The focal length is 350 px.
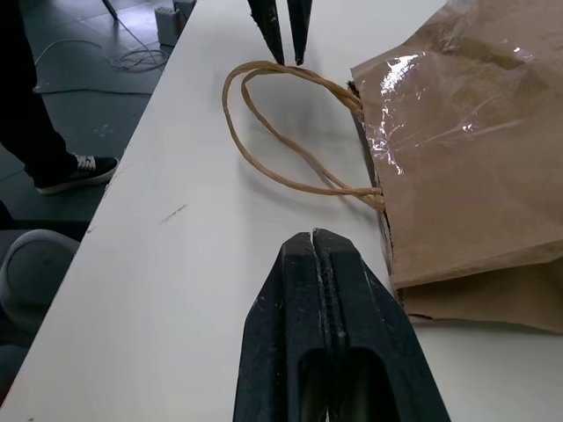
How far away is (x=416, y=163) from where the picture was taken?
7.38 inches

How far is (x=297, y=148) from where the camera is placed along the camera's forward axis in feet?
0.799

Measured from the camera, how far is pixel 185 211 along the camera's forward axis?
0.680 feet

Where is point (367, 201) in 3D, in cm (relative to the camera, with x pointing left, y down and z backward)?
(-5.3, -0.5, -20.1)

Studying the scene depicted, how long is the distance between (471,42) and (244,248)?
0.179m

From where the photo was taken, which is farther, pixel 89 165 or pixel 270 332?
pixel 89 165

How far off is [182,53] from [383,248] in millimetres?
276

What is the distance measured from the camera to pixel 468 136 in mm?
179

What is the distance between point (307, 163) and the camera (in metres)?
0.235

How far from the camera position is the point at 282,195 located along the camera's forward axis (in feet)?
0.705

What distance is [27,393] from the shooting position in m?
0.141

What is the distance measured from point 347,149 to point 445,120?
7.0 cm

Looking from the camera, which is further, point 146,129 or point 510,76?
point 146,129

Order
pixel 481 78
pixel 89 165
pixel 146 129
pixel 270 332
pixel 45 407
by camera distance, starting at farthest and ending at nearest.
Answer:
pixel 89 165
pixel 146 129
pixel 481 78
pixel 45 407
pixel 270 332

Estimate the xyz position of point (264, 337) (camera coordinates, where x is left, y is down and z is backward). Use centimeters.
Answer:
(0.2, 2.3, -6.2)

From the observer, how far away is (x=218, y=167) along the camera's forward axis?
0.230m

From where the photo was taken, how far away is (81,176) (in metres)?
1.148

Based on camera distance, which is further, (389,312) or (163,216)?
(163,216)

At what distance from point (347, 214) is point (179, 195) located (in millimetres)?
103

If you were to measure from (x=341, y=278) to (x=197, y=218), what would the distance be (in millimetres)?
148

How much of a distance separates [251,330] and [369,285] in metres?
0.024

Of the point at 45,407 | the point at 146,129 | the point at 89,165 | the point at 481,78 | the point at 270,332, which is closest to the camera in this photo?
the point at 270,332

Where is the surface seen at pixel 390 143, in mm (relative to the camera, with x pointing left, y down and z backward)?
(-68, -40, -206)
